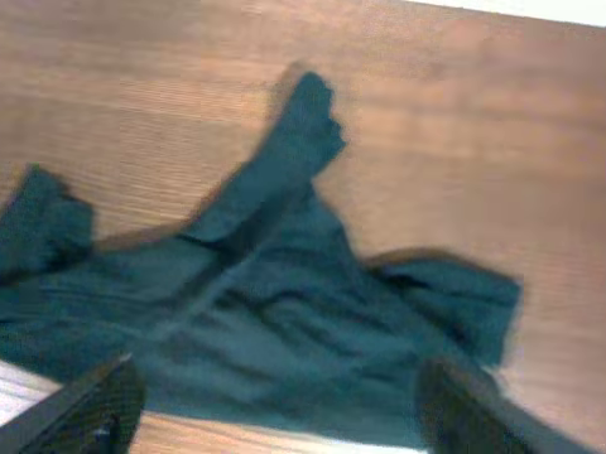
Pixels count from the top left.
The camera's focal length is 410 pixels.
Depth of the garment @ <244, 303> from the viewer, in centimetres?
Somewhere near 34.3 centimetres.
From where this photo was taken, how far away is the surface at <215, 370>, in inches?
It's about 13.2 inches away.
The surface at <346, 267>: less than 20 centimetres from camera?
no
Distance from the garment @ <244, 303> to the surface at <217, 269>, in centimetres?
I get 3.7 centimetres.
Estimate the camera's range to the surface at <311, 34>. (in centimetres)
38.7 centimetres from the camera.
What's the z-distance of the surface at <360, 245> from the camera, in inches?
I'd say 14.3 inches.
